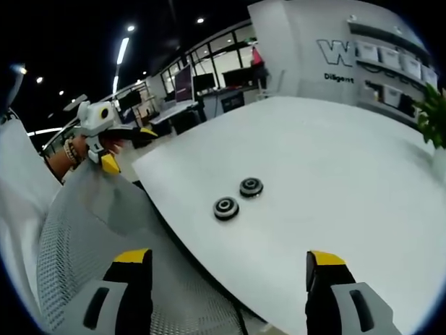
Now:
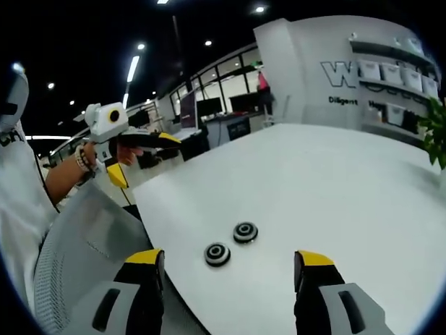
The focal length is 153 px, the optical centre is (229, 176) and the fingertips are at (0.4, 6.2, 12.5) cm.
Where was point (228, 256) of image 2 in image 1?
[237, 209]
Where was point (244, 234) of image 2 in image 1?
[250, 188]
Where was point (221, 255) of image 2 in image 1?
[230, 208]
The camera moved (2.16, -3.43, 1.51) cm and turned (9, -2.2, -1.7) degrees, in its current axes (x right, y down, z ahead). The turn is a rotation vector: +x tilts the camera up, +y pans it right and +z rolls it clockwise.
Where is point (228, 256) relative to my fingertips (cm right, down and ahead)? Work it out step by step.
Match in image 1: (237, 209)
Lens distortion: too large to triangulate
Estimated depth ≈ 22.3 cm
Right of the camera ≈ -0.2 cm
Down from the camera ≈ 12.9 cm
Offset = (right, down, depth) − fingertips = (-0.2, 12.9, 22.3) − (0.4, 6.2, 12.5) = (-0.6, 6.7, 9.8) cm
Between the fingers? no
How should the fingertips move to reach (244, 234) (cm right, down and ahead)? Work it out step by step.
Match in image 1: (250, 188)
Lens distortion: too large to triangulate
Estimated depth ≈ 24.9 cm
Right of the camera ≈ 2.6 cm
Down from the camera ≈ 10.1 cm
Offset = (right, down, depth) − fingertips = (2.6, 10.1, 24.9) − (0.4, 6.2, 12.5) = (2.2, 3.9, 12.4) cm
Between the fingers? no
